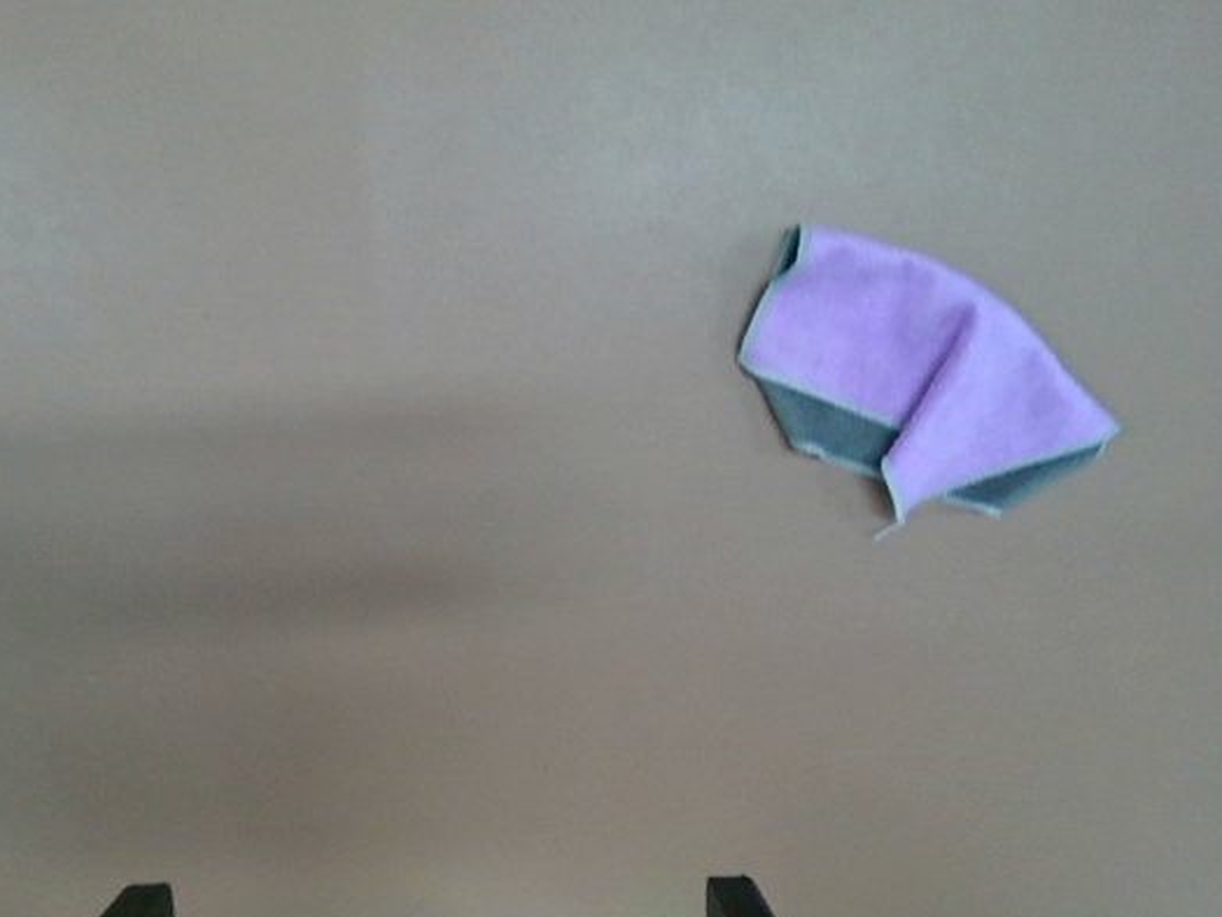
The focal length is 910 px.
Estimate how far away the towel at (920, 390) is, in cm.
58.8
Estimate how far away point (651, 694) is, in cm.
62.8
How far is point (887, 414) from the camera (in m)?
0.558
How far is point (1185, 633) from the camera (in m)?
0.594
